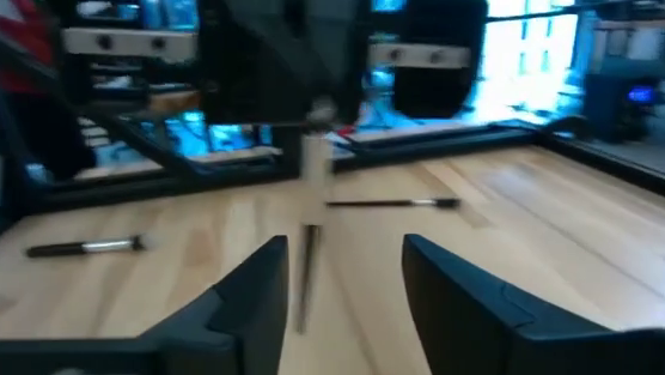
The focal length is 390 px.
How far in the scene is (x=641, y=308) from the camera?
26.8cm

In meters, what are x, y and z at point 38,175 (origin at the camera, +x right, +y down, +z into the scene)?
(-0.398, -0.016, 0.505)

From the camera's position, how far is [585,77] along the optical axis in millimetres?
3089

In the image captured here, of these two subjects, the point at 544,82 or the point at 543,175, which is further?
the point at 544,82

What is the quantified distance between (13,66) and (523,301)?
22.35 inches

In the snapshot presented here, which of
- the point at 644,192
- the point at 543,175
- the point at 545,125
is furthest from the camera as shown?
the point at 545,125

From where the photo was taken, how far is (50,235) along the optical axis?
44.6 cm

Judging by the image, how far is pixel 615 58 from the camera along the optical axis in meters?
3.221

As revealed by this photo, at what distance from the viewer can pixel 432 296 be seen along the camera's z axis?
0.087 metres

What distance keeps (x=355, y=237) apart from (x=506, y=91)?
4.499 m

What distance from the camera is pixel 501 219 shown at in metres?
0.394

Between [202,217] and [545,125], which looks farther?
[545,125]

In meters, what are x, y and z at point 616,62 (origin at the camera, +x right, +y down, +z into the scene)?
(2.205, -0.966, 3.094)

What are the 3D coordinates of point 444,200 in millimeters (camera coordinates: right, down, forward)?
(123, 14, 435)

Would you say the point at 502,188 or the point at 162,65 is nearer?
the point at 162,65

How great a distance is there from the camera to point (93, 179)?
0.549 metres

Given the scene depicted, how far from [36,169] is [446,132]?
1.971 ft

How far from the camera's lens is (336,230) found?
1.324ft

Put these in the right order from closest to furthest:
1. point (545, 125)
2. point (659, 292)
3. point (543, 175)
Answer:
point (659, 292), point (543, 175), point (545, 125)

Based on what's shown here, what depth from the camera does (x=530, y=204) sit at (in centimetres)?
42.1

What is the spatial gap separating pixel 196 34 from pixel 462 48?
0.115 meters

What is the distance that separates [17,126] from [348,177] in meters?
0.428

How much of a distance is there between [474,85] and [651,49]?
388.0cm
